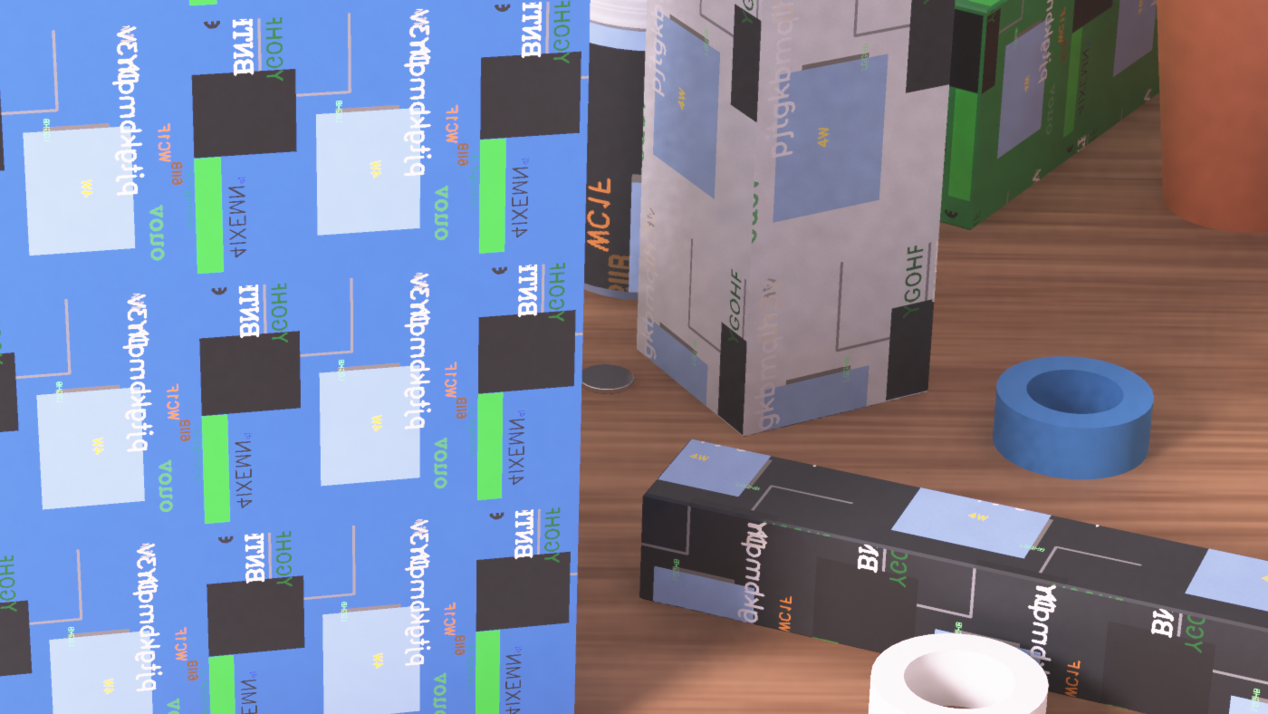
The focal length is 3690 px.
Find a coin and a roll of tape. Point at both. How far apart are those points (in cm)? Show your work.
Coin: pixel (607, 379), depth ≈ 125.4 cm
Roll of tape: pixel (1072, 418), depth ≈ 120.1 cm
Gap across the image ≈ 15.2 cm
Depth gap = 125.4 - 120.1 = 5.3 cm
Straight-line distance = √(gap across the image² + depth gap²) = √(15.2² + 5.3²) = 16.1 cm
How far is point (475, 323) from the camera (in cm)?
98.8
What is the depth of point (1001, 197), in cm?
139.0
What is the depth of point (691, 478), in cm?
112.0
